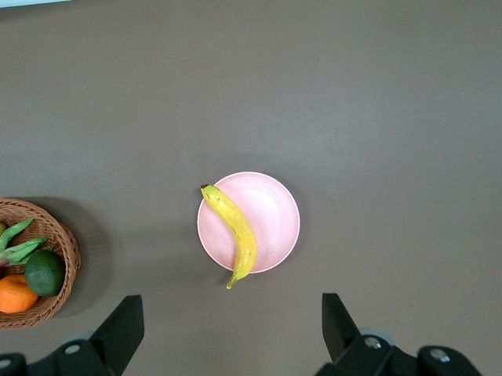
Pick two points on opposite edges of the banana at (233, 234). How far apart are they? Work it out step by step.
True size ≈ 16.4 cm
Edges: (222, 191), (244, 276)
Size in the image = √((244 - 222)² + (276 - 191)²) = 88 px
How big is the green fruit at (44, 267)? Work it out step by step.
True size ≈ 8.2 cm
Edges: (44, 250), (44, 295)
Size in the image = 295 - 250 = 45 px
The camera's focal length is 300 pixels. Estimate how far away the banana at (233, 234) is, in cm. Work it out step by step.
Distance from the camera = focal length × true size / size in the image = 300 × 16.4 / 88 = 55.9 cm
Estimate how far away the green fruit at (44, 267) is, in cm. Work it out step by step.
Distance from the camera = focal length × true size / size in the image = 300 × 8.2 / 45 = 54.7 cm
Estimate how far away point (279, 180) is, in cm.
60.1
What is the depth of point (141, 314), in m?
0.148
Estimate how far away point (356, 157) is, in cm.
59.4
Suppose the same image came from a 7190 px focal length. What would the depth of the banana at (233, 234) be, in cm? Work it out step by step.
Distance from the camera = focal length × true size / size in the image = 7190 × 16.4 / 88 = 1340.0 cm
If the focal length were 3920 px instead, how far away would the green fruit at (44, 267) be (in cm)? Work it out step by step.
Distance from the camera = focal length × true size / size in the image = 3920 × 8.2 / 45 = 714.3 cm
